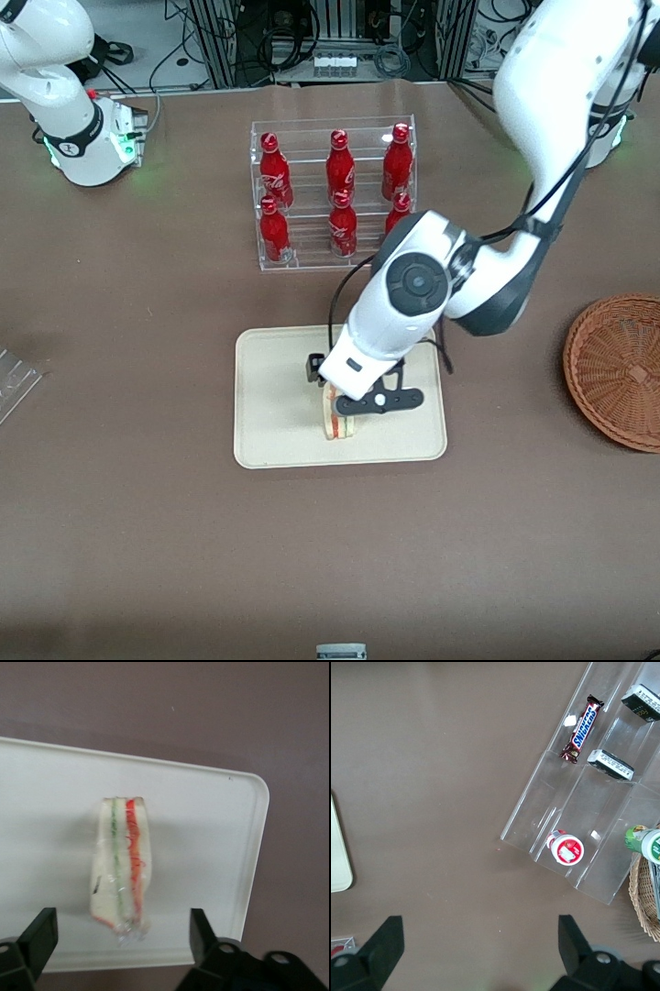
Measured point to point, the sandwich at (119, 875) and the spot at pixel (105, 745) are 14.2 cm apart.
Weighing the spot at pixel (248, 967) against the sandwich at (119, 875) for camera distance, the nearer is the spot at pixel (248, 967).
Of the pair the cream tray at (6, 834) and the spot at pixel (244, 894), the one farther out is the spot at pixel (244, 894).
Relative to the camera, the spot at pixel (268, 753) sits at a depth of 34.9 cm.
From the viewpoint of this photo, the spot at pixel (158, 838) is 32.4 cm away.
From where the picture was taken, the spot at pixel (171, 828) is about 32.7 cm away.
